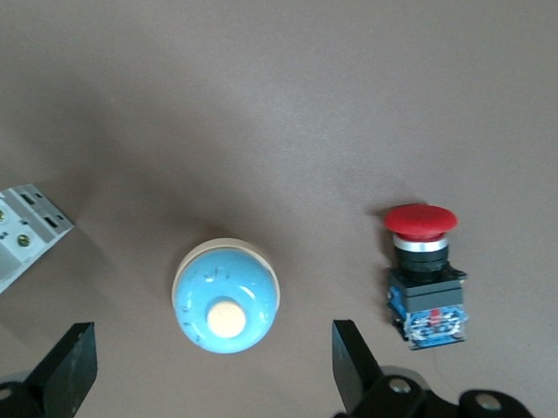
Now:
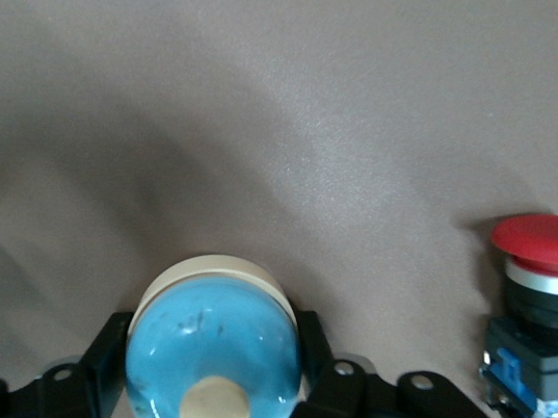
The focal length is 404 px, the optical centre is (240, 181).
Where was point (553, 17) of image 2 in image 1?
[419, 83]
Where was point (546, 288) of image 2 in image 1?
[410, 248]
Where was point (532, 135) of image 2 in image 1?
[411, 156]
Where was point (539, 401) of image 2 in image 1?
[407, 314]
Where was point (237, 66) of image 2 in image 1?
[226, 122]
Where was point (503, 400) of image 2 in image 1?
[397, 319]
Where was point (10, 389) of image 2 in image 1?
[96, 322]
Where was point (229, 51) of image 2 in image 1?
[221, 113]
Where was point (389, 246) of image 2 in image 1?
[324, 227]
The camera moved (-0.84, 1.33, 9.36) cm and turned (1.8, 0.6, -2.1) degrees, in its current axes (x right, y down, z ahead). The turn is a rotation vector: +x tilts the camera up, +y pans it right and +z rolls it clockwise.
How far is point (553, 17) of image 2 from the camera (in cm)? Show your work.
In image 1: (419, 83)
Lens distortion: small
With the camera's turn undone = (419, 83) rotated by (-1.8, -0.6, 2.1) degrees = (416, 103)
Parallax in x = 416 - 553 = -137 px
Pixels from centre = 416 - 240 = 176 px
Depth = (focal length * move right - pixels from centre * move ahead) / parallax = (404 * (-0.84) - 176 * 9.36) / (-137) = (-339.36 - 1647.36) / (-137) = -1986.72 / (-137) = 14.5 cm
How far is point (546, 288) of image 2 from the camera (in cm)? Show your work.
In image 1: (410, 248)
Lens distortion: small
With the camera's turn undone = (410, 248) rotated by (-1.8, -0.6, 2.1) degrees = (403, 267)
Parallax in x = 403 - 546 = -143 px
Pixels from centre = 403 - 240 = 163 px
Depth = (focal length * move right - pixels from centre * move ahead) / parallax = (404 * (-0.84) - 163 * 9.36) / (-143) = (-339.36 - 1525.68) / (-143) = -1865.04 / (-143) = 13.0 cm
